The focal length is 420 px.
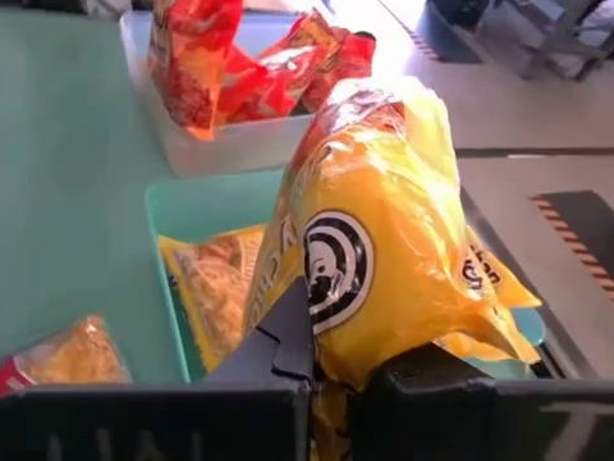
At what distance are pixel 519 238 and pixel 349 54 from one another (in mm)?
1623

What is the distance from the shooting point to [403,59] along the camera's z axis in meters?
2.64

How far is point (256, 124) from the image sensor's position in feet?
1.24

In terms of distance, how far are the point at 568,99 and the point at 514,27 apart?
0.96 m

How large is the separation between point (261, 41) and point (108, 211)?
300mm

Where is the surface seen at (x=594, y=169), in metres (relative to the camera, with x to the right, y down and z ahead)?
(1.629, -0.345, 2.402)

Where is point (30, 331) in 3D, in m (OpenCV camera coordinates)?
(-0.188, 0.068, 0.271)

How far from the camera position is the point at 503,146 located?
2277 millimetres

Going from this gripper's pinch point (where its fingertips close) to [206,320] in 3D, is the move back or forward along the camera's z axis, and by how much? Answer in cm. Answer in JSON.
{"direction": "forward", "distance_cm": 16.8}

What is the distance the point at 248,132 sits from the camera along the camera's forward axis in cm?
37.6

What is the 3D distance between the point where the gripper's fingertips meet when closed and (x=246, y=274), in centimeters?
19.9

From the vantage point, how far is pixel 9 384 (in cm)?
22.6

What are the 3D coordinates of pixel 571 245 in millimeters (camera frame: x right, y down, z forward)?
(1177, 66, 1884)

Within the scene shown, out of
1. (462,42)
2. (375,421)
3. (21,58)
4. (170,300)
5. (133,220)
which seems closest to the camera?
(375,421)

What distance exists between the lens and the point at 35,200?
336 mm

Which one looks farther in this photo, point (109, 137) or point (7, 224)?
point (109, 137)

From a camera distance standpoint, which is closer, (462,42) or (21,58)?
(21,58)

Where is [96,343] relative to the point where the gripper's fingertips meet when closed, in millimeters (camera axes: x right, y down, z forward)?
(-133, 50, 135)

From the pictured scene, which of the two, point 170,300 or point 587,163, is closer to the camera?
point 170,300

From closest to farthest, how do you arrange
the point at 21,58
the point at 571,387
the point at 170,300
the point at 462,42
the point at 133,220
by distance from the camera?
the point at 571,387
the point at 170,300
the point at 133,220
the point at 21,58
the point at 462,42

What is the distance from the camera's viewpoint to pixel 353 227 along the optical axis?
2.94 inches

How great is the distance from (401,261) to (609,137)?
3.34 metres

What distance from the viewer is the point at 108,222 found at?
34.3cm

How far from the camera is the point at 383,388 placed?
62 millimetres

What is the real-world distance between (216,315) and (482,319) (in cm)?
23.1

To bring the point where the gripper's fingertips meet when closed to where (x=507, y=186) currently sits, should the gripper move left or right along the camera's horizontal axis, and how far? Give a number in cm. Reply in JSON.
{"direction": "right", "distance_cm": 96.8}

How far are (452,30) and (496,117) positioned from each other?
1143 mm
